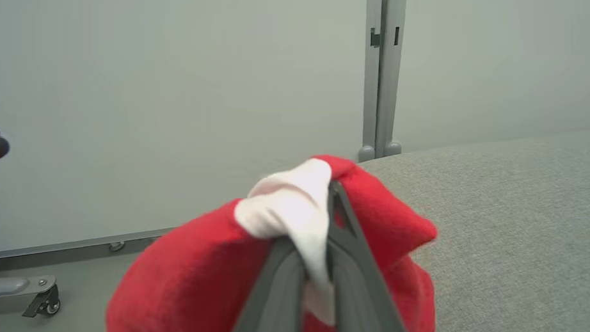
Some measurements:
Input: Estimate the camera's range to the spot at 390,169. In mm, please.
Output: 427 millimetres
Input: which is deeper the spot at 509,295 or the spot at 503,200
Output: the spot at 503,200
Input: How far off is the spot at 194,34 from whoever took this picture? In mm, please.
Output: 589 millimetres
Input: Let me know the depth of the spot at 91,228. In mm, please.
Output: 762 millimetres
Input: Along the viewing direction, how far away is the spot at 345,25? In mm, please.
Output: 616 millimetres
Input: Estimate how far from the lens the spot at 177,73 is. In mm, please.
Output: 619 millimetres
